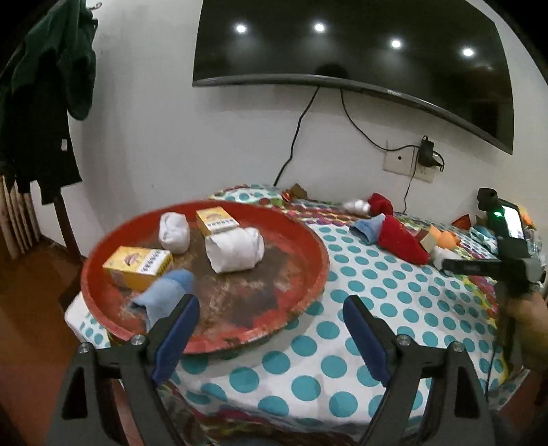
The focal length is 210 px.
From the viewpoint, the spot at (362,155) is farther than the spot at (207,314) by approximately 290 millimetres.
From the viewpoint, the spot at (141,125) is farther than the spot at (420,320) by approximately 370 millimetres.
From the viewpoint, the spot at (431,147) is farther than the spot at (219,269) by approximately 137 millimetres.
The distance from the camera to the spot at (381,75) is 308 millimetres.
From the spot at (381,75) to the spot at (207,314) it is 541 millimetres.
